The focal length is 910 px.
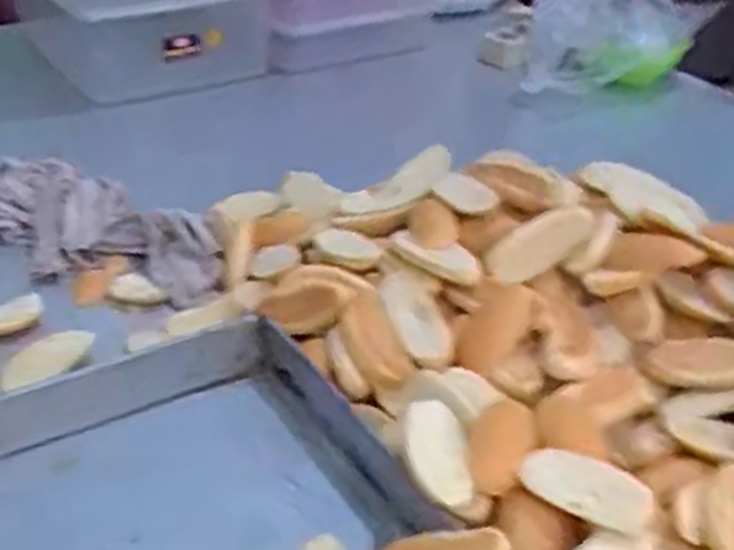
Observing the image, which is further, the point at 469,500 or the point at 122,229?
the point at 122,229

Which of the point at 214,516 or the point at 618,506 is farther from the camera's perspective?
the point at 214,516

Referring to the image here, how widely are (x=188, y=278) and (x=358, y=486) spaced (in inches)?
11.22

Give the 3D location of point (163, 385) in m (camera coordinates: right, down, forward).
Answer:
(-0.156, 0.085, 0.693)

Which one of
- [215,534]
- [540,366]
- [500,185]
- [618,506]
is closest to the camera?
[618,506]

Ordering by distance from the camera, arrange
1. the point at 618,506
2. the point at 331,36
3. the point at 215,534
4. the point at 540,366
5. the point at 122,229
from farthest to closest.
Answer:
the point at 331,36, the point at 122,229, the point at 540,366, the point at 215,534, the point at 618,506

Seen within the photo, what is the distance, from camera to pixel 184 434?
2.220ft

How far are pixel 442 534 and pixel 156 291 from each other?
392 millimetres

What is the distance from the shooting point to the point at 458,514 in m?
0.559

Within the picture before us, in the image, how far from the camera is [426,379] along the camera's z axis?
0.645 m

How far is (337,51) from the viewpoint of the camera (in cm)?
128.0

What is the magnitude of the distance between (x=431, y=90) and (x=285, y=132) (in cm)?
23.0

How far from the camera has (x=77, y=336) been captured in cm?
74.3

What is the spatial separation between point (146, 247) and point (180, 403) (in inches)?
8.52

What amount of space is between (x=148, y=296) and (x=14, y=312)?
117 millimetres

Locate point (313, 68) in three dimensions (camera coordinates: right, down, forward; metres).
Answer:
(-0.074, -0.289, 1.272)

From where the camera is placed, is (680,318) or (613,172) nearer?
(680,318)

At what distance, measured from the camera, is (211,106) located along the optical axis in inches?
48.71

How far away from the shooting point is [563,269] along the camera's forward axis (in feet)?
2.465

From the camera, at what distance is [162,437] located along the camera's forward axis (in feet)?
2.207

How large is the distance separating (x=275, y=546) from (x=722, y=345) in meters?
0.365

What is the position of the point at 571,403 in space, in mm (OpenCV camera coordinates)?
(145, 91, 651)

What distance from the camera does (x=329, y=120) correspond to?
1342 mm
